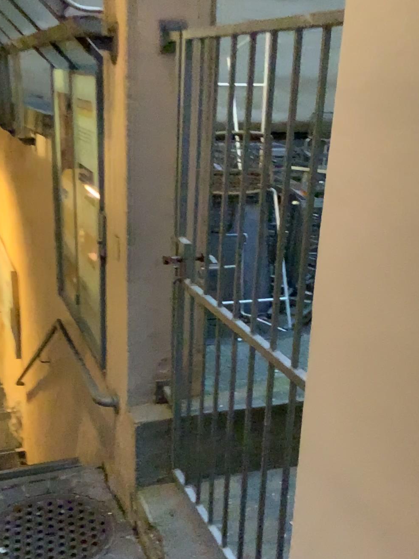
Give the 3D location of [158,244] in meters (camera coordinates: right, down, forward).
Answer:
(-0.20, -0.13, 2.55)

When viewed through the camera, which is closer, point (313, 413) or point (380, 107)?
point (380, 107)

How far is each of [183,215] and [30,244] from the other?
8.15 feet

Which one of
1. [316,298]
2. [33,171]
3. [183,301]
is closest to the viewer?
[316,298]

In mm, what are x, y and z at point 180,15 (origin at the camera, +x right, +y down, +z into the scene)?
(-103, -914, 2376)

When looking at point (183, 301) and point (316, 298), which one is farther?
point (183, 301)

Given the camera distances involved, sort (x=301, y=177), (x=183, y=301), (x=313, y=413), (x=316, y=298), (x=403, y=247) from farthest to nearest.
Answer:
(x=183, y=301)
(x=301, y=177)
(x=313, y=413)
(x=316, y=298)
(x=403, y=247)

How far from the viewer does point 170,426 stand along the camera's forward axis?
276 cm

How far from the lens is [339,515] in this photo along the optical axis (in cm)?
125

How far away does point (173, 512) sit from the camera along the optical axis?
2.62 m

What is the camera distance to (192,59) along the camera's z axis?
2.31 m

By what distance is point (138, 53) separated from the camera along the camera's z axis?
7.85ft

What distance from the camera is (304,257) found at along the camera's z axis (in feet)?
5.53

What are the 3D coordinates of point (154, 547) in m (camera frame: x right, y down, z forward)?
(-0.21, 1.02, 2.51)

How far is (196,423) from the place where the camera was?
2729 millimetres

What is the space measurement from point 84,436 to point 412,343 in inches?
115

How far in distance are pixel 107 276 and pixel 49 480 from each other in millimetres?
1078

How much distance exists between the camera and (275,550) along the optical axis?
7.06 ft

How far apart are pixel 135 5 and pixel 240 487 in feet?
5.50

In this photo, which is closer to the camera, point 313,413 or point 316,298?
point 316,298

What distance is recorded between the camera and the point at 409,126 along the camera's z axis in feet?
3.29

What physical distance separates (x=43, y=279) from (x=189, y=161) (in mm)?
2435

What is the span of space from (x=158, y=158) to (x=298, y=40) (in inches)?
37.0
